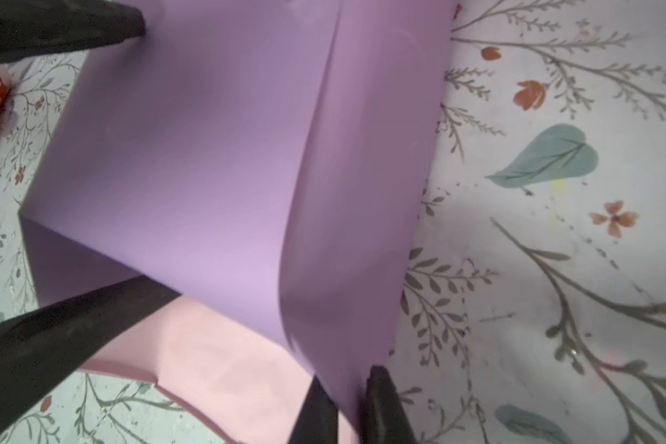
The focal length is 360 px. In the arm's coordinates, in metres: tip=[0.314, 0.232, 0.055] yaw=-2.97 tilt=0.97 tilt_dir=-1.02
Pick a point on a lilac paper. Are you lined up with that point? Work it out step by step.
Lilac paper: pixel (249, 75)
Spot straight below the gripper: (408, 379)
Offset right in the image: about -0.005 m
Offset up in the image: about 0.066 m
Image right, in the arm's axes = (cos(yaw), sin(yaw)) = (cos(-2.97), sin(-2.97)) = (-0.985, -0.171)
Image up, in the arm's axes = (-sin(yaw), cos(yaw)) = (0.171, -0.985)
Move = offset right * image right + offset up * image up = -0.005 * (-0.985, -0.171) + 0.066 * (0.171, -0.985) = (0.016, -0.064) m
New position = tip + move = (0.314, 0.232) + (0.016, -0.064) = (0.330, 0.168) m
Distance to move = sqrt(0.016^2 + (-0.064)^2) = 0.066 m
Lined up (within 0.02 m)? 0.066 >= 0.02, so no
